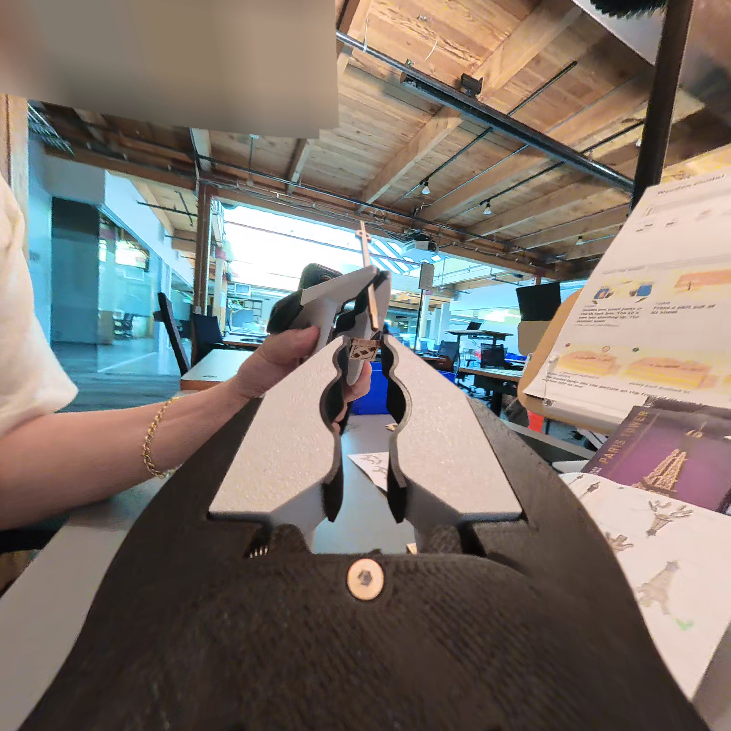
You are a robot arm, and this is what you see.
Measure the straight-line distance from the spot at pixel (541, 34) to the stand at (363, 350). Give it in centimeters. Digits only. 337
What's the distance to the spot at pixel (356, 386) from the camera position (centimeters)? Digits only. 23
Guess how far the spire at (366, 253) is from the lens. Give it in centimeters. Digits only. 19
